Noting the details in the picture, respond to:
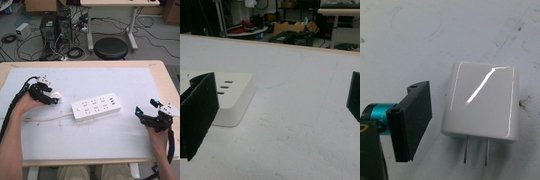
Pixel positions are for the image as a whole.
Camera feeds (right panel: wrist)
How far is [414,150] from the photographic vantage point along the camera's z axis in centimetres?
7.9

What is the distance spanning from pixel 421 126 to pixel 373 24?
0.437ft

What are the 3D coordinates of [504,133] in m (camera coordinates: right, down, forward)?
(0.031, 0.025, 0.090)

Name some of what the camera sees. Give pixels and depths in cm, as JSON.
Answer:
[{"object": "white plug-in charger", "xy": [480, 102], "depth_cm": 9.9}]

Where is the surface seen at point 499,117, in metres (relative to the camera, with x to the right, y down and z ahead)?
(0.029, 0.016, 0.094)

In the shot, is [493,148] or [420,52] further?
[420,52]

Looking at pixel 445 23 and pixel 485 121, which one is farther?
pixel 445 23

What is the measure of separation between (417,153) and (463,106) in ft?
0.168

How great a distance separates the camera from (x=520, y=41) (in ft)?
0.470

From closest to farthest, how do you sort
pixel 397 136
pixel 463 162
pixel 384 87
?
1. pixel 397 136
2. pixel 463 162
3. pixel 384 87

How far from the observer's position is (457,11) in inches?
6.55

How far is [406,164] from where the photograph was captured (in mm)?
118

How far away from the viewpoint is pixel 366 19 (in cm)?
17.5

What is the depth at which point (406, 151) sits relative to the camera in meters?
0.074

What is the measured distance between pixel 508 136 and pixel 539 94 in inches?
2.20

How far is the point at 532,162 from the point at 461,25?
0.438 feet

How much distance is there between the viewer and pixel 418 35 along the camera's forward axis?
16.0cm

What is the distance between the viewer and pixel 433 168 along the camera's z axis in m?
0.114
